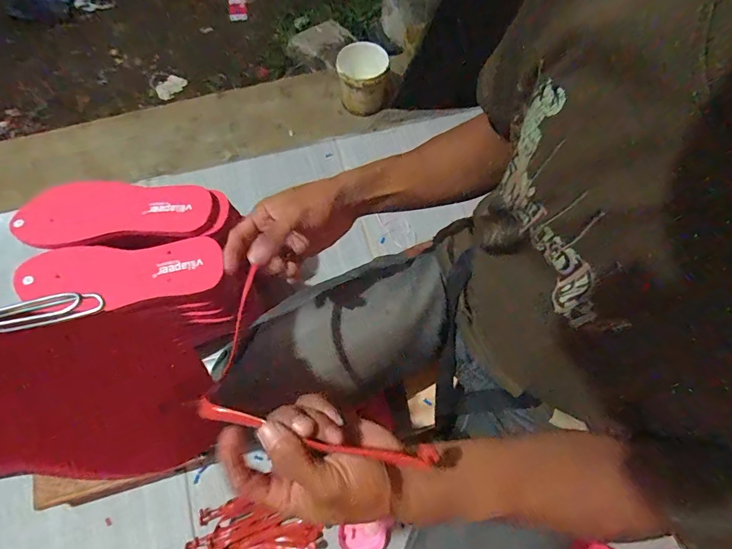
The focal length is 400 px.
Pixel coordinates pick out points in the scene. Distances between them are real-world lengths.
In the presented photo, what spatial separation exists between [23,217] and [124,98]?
3.893ft

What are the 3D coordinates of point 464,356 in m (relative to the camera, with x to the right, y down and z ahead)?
(0.119, 0.099, 0.481)

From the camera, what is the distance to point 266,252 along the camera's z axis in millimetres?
330

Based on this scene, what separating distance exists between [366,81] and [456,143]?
0.605 meters

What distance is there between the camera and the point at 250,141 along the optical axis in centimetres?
104.0

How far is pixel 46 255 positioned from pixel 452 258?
1.652 ft

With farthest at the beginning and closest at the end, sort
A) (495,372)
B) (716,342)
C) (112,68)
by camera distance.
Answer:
(112,68)
(495,372)
(716,342)

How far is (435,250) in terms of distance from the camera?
0.507m

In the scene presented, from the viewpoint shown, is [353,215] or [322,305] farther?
[322,305]

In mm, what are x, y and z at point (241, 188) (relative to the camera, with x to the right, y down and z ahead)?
(-261, -181, 835)

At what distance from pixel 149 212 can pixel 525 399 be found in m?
0.506

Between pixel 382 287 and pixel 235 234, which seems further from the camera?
pixel 382 287

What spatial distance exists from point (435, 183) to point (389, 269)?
145 millimetres

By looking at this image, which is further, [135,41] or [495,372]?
[135,41]

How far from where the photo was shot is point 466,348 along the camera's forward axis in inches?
18.59

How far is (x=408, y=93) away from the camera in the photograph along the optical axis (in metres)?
1.041

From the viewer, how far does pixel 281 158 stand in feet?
2.769

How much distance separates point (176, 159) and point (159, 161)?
0.040 m

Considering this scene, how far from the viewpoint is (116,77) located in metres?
1.372

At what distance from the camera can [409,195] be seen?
39.7 centimetres

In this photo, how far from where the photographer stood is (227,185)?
0.829 metres

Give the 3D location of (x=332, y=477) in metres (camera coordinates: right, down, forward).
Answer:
(-0.020, 0.121, 0.237)

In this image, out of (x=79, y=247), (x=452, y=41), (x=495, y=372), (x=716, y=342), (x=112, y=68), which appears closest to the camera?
(x=716, y=342)
